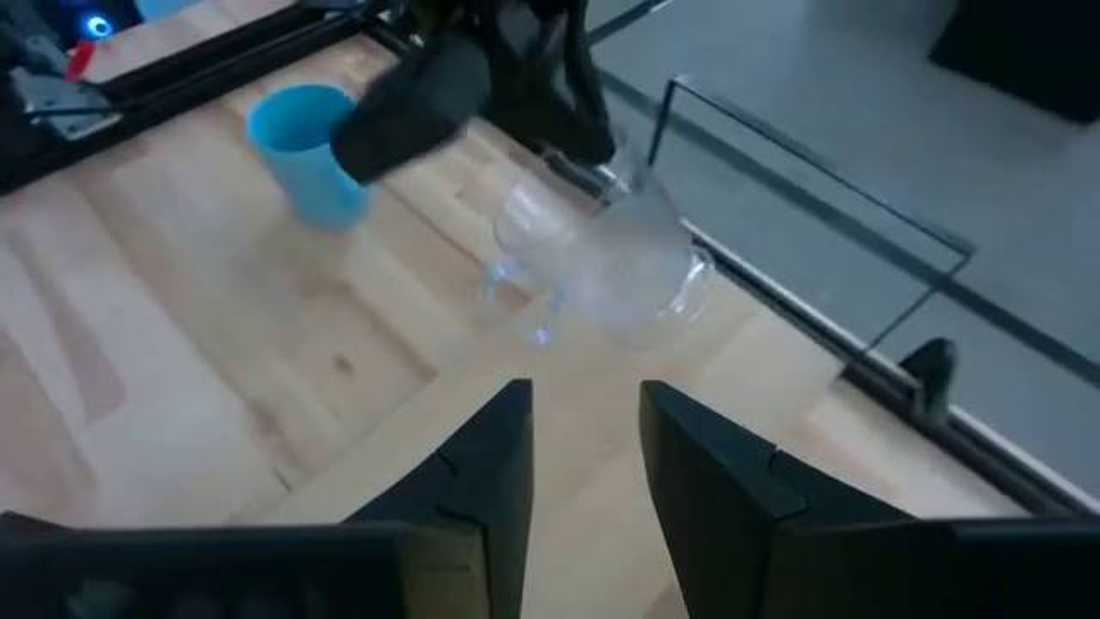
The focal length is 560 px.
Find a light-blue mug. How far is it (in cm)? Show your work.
Pixel: (296, 117)
Edge pixels: (296, 87), (318, 226)
Size in pixels = √((318 − 296)² + (226 − 87)²) = 141 px
True size ≈ 11.9 cm
Depth = focal length × true size ÷ size in pixels = 560 × 11.9 ÷ 141 = 47.3 cm
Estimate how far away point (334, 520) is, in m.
0.339
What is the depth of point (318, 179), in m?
0.457
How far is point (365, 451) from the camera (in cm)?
36.2
